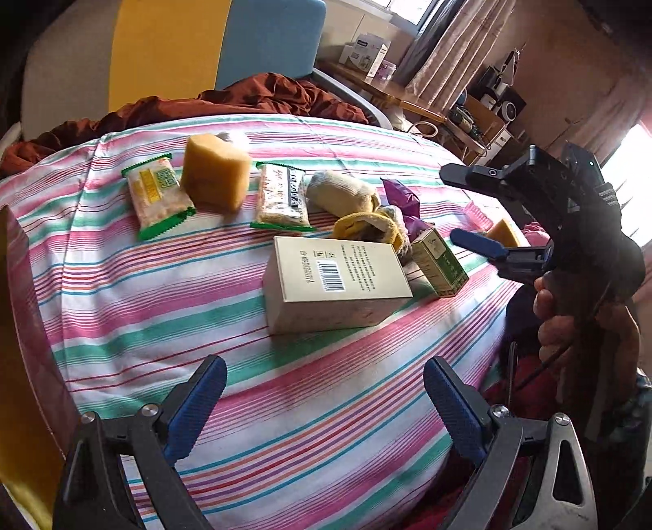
Q1. is the camera less than 20 centimeters away from the spot at pixel column 345, row 472
A: Yes
B: No
A1. A

Q2. the camera and the spot at pixel column 196, row 95 more than 40 centimeters apart?
A: Yes
B: No
A2. A

Q3. What's the camera's distance to the spot at pixel column 357, row 169?
A: 117.7 centimeters
B: 64.1 centimeters
C: 34.9 centimeters
A3. C

Q4. Find the depth of the spot at pixel column 433, row 234.
A: 23.8 centimeters
B: 46.5 centimeters
A4. A

